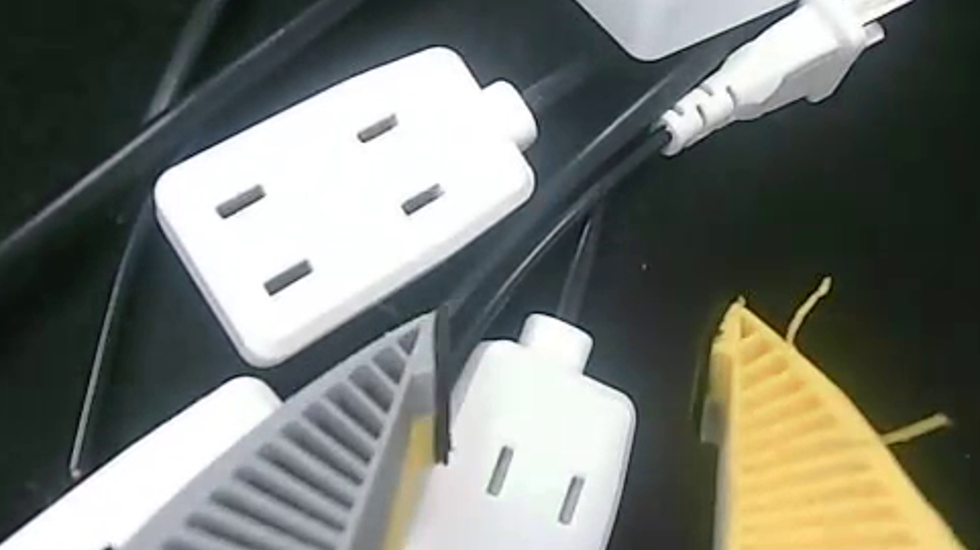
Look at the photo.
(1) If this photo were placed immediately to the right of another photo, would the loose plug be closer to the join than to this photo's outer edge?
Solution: no
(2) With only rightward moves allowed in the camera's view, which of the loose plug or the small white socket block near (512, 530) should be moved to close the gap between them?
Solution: the small white socket block
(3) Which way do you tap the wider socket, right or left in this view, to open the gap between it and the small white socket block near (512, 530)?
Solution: left
